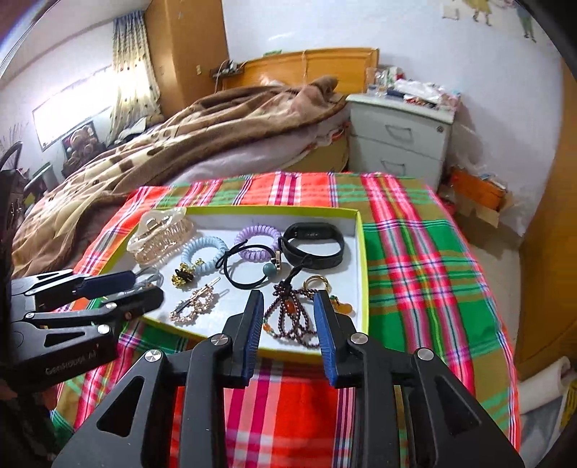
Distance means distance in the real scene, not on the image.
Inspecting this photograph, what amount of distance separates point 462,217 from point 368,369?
1085mm

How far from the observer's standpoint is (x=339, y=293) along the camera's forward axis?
7.38 inches

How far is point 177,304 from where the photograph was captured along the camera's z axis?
7.52 inches

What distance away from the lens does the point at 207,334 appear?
16.8cm

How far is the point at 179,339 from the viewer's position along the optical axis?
16.6 cm

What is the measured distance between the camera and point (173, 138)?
856mm

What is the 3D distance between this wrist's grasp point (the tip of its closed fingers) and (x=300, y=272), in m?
0.081

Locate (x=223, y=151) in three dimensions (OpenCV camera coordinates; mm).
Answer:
(-173, -246, 549)

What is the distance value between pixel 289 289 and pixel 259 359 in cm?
6.3

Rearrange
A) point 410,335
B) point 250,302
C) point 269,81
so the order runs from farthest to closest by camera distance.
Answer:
point 269,81 > point 410,335 > point 250,302

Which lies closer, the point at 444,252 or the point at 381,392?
the point at 381,392

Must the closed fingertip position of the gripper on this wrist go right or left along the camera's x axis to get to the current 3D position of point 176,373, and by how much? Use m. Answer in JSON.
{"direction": "left", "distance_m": 0.041}

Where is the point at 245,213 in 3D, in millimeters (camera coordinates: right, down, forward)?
(-48, -33, 252)

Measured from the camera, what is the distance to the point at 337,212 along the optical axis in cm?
22.8

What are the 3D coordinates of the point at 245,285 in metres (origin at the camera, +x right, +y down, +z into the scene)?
(-0.038, 0.040, 0.199)

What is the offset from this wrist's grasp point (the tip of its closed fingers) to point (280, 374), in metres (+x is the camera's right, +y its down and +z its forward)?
(-0.006, 0.061, 0.013)

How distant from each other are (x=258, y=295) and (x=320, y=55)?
1416mm

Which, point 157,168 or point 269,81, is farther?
point 269,81

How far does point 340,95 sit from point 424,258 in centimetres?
86.7

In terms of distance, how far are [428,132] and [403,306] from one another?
0.688 meters

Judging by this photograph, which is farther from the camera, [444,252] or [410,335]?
[444,252]

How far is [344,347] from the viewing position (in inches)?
2.96

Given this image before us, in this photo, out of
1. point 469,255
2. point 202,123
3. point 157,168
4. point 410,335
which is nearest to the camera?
point 410,335

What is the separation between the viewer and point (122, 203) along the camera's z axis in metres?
0.433

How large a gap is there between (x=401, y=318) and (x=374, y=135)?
75.7cm

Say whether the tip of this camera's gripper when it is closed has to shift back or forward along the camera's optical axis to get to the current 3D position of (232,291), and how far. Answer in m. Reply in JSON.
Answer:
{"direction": "forward", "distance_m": 0.070}

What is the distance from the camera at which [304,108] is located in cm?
70.8
